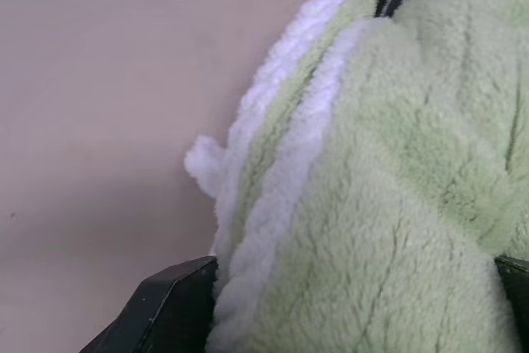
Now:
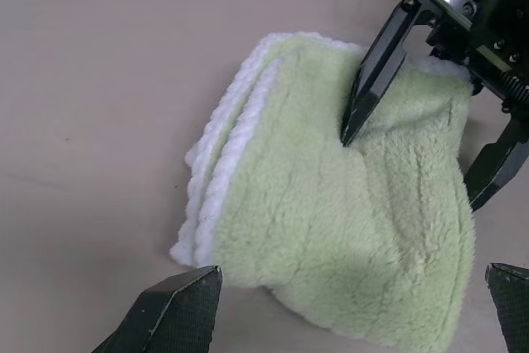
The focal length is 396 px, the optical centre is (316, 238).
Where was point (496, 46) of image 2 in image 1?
out of view
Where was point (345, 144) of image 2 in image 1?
moved
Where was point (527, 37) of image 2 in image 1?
out of view
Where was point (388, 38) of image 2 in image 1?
out of view
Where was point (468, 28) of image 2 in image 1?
out of view
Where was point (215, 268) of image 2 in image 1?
on the gripper
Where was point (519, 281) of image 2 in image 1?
on the gripper
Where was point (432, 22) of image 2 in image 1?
out of view
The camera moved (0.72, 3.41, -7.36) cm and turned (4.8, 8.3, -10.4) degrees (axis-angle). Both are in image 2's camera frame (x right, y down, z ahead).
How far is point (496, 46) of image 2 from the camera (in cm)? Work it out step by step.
In image 1: out of view, so can't triangulate
Depth ≈ 18.0 cm
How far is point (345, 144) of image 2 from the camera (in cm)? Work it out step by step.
In image 1: it moved, so can't triangulate
Depth ≈ 18.4 cm
